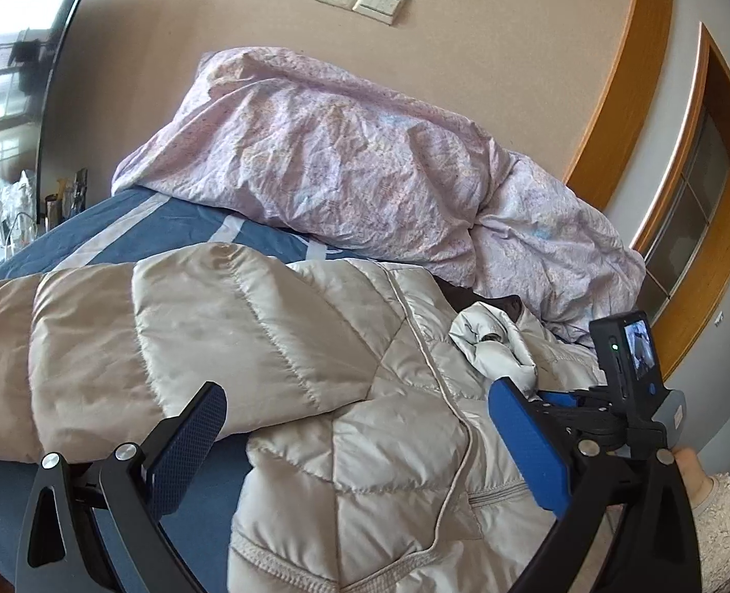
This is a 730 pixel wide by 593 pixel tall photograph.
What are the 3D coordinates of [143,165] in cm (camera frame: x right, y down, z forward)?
(-34.4, -20.3, 37.2)

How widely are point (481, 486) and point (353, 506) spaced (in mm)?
106

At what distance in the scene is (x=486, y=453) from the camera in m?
0.212

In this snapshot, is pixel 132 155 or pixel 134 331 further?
pixel 132 155

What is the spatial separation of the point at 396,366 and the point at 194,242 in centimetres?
27.6

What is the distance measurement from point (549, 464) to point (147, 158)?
0.568 m

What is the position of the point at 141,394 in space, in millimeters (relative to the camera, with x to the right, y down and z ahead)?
(-137, 61, 152)

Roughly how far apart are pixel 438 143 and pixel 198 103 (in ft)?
1.363

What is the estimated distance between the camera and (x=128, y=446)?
0.060 meters

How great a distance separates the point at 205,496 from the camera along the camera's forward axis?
0.140 meters

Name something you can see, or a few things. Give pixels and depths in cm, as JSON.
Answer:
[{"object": "blue striped bed sheet", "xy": [164, 230], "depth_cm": 33.4}, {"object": "crumpled lilac floral duvet", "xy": [360, 164], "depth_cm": 44.2}]

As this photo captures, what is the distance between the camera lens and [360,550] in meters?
0.126

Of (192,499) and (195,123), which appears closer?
(192,499)

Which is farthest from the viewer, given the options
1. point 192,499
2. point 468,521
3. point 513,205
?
point 513,205

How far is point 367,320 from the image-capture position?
320mm

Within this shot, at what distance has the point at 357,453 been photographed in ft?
0.589

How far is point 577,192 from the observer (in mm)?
614

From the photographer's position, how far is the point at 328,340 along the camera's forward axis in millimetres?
257
